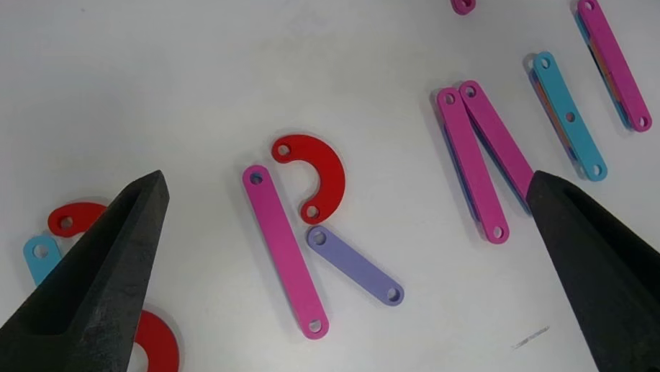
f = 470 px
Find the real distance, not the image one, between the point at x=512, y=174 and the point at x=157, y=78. ~28.3 cm.
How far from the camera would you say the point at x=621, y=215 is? ~41.3 cm.
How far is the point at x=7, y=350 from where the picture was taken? ~6.9 cm.
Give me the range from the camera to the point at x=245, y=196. ~33.9 cm.
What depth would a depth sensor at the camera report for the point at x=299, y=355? ~33.3 cm.
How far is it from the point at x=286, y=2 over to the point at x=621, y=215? ~33.8 cm.
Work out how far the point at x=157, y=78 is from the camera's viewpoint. ~33.6 cm.
